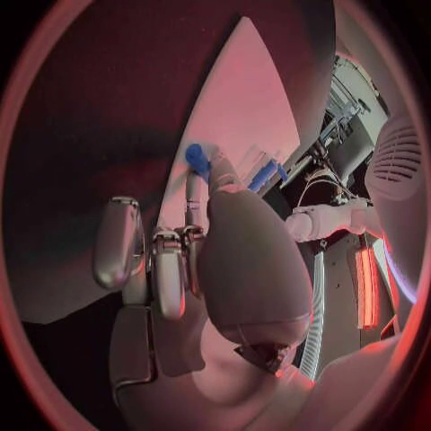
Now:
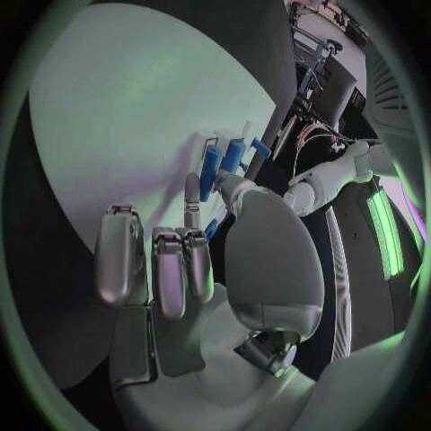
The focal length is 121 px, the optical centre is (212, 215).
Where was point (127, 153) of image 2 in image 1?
[227, 135]
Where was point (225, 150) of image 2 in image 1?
[265, 164]
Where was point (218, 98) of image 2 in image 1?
[273, 129]
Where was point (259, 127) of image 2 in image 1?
[284, 155]
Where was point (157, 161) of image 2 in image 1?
[233, 150]
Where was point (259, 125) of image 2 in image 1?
[282, 154]
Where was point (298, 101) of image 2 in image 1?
[317, 145]
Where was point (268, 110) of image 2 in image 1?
[292, 144]
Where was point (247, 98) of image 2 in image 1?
[286, 134]
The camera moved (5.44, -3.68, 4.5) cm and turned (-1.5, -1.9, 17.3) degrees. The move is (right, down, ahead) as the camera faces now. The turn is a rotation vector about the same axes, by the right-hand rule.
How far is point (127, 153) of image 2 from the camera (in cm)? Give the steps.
Same point in image 1: (227, 135)
Lens distortion: too large to triangulate
Depth ≈ 6.5 cm
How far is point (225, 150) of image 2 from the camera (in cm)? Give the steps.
Same point in image 1: (265, 164)
Lens distortion: too large to triangulate
Depth ≈ 13.7 cm
